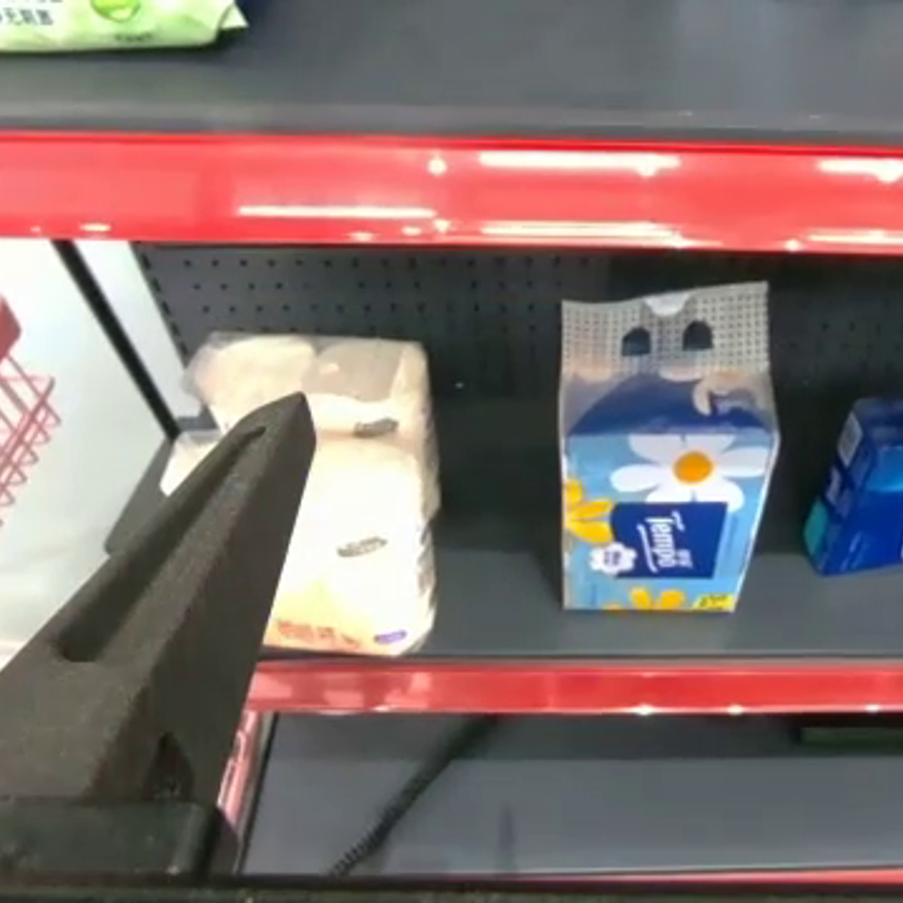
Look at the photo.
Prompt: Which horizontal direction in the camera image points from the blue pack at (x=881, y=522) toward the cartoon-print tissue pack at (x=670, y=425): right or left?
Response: left

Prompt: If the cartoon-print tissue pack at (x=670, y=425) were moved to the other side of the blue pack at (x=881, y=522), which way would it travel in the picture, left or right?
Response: right

